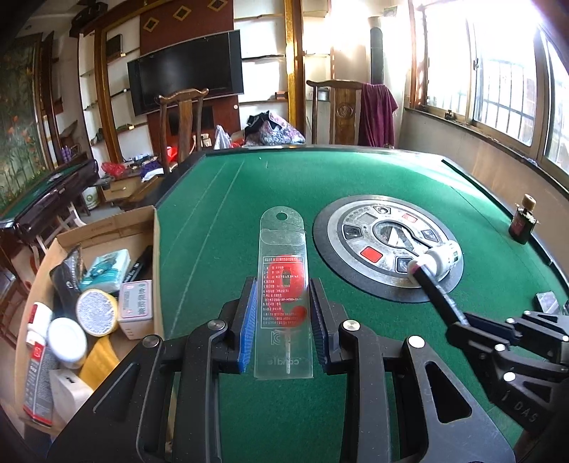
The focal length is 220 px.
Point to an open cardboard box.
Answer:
(103,235)

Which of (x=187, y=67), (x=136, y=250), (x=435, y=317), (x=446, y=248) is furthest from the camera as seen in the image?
(x=187, y=67)

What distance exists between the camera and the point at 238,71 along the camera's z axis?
5.181ft

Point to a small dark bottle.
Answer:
(522, 223)

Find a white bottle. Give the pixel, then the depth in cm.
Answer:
(439,258), 19.5 cm

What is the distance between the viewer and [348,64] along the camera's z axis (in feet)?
5.028

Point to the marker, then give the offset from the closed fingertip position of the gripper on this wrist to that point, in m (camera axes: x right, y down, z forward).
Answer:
(439, 299), offset (0.118, 0.015, -0.003)

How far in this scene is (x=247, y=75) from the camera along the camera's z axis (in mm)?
1702

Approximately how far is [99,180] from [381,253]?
1.938 m

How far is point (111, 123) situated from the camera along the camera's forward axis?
1764mm

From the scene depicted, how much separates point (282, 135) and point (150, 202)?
1.546 m

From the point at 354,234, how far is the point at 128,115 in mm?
2751

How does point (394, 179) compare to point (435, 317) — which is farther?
point (394, 179)

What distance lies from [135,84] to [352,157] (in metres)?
2.352

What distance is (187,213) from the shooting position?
346 millimetres

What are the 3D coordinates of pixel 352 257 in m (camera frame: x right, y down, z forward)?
(0.084, 0.029, 0.250)

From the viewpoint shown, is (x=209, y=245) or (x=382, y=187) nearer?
(x=209, y=245)

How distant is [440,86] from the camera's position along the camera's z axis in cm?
118.0

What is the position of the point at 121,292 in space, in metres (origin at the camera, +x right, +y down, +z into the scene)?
(-0.148, 0.055, 0.158)

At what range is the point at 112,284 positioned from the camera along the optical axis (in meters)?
0.168

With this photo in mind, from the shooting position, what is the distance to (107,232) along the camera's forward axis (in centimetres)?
25.8
